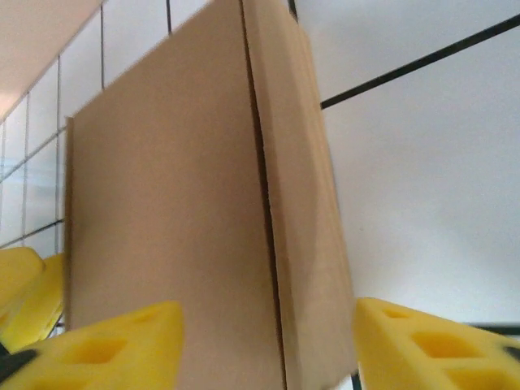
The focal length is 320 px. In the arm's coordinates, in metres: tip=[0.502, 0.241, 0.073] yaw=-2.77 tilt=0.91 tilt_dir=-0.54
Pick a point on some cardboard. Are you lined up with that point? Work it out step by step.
Cardboard: pixel (175, 210)
Where the gripper would land if lowered straight down: (278, 314)
Gap right in the image ≈ -0.047 m
Gap up in the image ≈ 0.037 m
Image right, in the arm's axes = (cos(yaw), sin(yaw)) = (cos(-2.77), sin(-2.77)) = (-0.932, -0.363)
Image up, in the arm's axes = (-sin(yaw), cos(yaw)) = (0.363, -0.932)
Move = gap right × image right + gap up × image up = -0.047 × (-0.932, -0.363) + 0.037 × (0.363, -0.932) = (0.057, -0.017) m
Goal = tip + move = (0.502, 0.241) + (0.057, -0.017) = (0.559, 0.224) m
Length of the move = √(0.057² + (-0.017)²) = 0.059 m
Lined up (within 0.02 m)? 0.059 ≥ 0.02, so no
